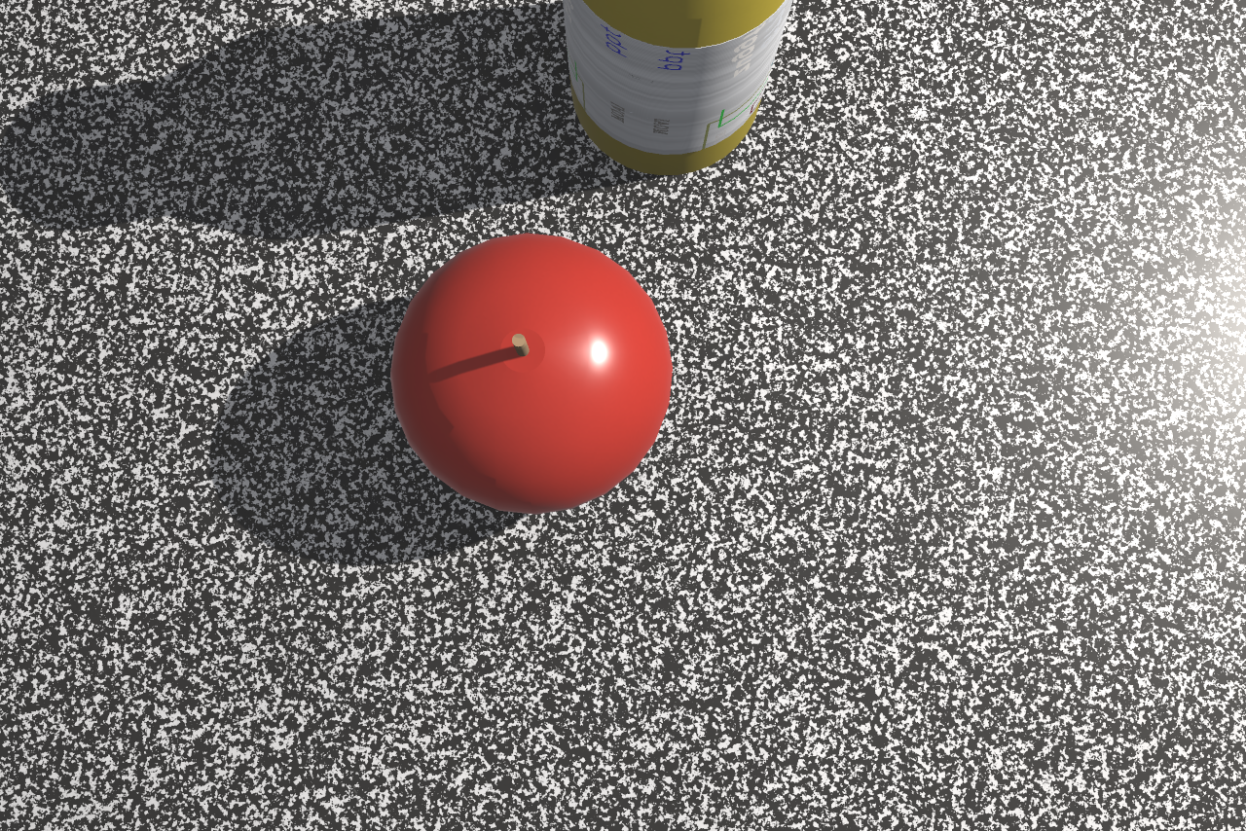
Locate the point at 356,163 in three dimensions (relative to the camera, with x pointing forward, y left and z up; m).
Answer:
(0.290, 0.067, 0.063)

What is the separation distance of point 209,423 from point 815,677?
159mm

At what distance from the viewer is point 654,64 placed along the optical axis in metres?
0.228

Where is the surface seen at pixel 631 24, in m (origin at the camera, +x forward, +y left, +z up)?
(0.215, -0.002, 0.073)

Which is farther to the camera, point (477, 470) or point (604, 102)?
point (604, 102)

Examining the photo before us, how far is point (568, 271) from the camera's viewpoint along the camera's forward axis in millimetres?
234

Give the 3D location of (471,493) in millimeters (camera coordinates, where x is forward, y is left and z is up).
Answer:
(243, 32, -17)

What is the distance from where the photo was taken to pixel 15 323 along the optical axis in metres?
0.284

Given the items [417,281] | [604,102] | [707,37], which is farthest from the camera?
[417,281]

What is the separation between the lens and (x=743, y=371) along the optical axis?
0.284 meters

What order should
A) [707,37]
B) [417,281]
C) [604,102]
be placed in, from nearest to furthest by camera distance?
[707,37] → [604,102] → [417,281]

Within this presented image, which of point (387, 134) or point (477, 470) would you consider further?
point (387, 134)

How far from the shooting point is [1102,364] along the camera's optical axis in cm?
28.5

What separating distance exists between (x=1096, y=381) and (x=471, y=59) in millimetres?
176

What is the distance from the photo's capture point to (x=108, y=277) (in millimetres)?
286

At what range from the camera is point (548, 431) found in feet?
0.749

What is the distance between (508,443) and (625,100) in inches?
3.16

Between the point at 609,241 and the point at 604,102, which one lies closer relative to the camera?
the point at 604,102

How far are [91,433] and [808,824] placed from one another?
19.6cm

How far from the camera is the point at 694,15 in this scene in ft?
0.680

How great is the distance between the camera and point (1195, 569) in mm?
279

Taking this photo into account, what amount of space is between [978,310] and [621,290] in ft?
0.331
